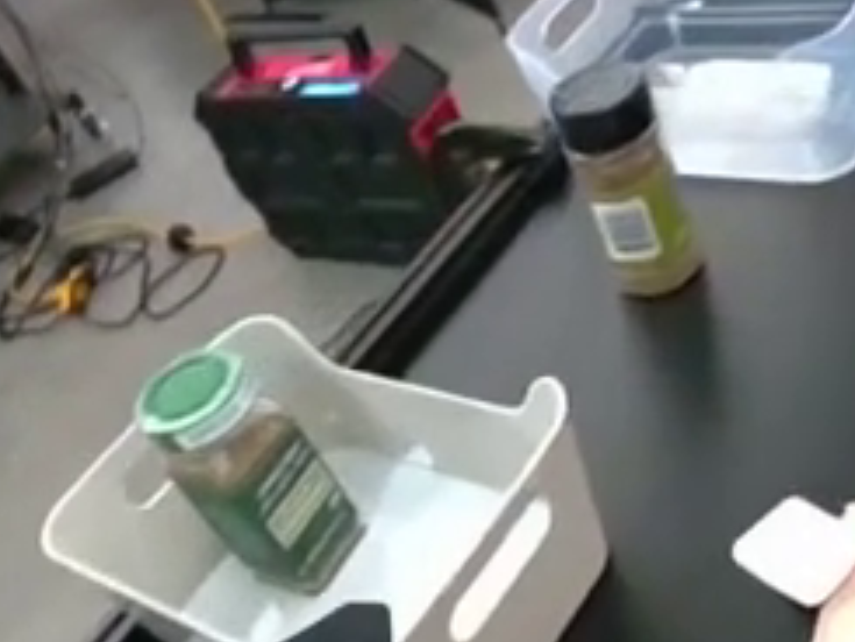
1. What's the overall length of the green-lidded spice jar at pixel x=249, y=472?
~11.3cm.
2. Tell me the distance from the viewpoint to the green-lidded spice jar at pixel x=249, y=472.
~43.7cm.
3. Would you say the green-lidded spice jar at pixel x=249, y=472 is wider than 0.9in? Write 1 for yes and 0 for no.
1
